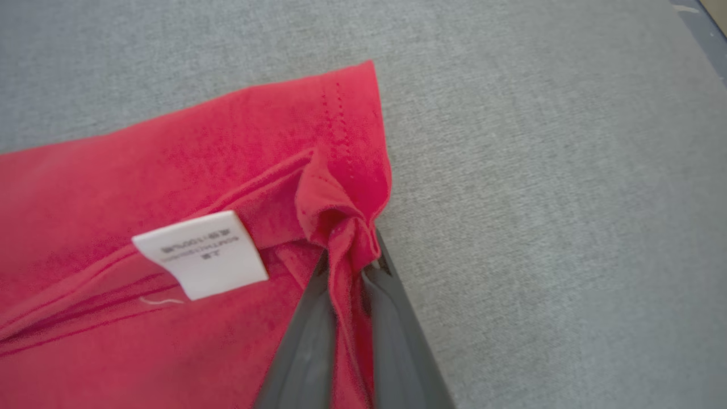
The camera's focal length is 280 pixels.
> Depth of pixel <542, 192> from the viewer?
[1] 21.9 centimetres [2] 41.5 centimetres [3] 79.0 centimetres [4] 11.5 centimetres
4
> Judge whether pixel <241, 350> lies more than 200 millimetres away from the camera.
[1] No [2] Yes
1
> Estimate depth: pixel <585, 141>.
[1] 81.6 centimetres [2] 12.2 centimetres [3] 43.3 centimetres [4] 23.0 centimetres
2
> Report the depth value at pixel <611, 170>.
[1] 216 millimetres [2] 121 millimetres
2
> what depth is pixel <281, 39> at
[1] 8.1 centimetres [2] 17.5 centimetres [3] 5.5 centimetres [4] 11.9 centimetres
4
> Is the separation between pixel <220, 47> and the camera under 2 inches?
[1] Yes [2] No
2
